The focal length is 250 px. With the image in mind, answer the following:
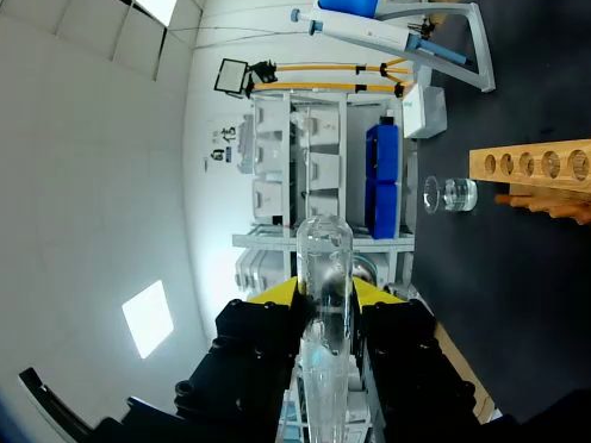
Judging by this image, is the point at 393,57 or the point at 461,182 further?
the point at 393,57

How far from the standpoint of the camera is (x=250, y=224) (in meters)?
2.547

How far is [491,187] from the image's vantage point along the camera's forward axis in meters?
0.298

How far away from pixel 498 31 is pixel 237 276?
2192 millimetres

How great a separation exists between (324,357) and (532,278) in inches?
10.71

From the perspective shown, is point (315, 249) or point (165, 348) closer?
point (315, 249)

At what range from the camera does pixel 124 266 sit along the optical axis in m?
1.759

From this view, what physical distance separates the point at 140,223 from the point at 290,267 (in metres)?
1.397

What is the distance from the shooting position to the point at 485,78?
0.245 meters

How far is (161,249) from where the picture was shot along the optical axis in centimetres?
229.1

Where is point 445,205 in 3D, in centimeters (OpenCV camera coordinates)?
(24.4, -2.1, 36.1)

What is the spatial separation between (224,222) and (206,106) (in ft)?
4.093

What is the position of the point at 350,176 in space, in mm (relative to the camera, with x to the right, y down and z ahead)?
(519, -418, 2299)

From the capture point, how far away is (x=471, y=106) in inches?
12.83

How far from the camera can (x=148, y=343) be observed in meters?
1.861

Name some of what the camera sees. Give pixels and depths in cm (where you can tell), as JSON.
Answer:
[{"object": "glass beaker", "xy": [456, 193]}, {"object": "test tube", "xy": [328, 339], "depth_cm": 14.0}, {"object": "rack", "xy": [572, 179]}]

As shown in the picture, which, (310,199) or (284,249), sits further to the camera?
(284,249)

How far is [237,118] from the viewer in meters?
2.345
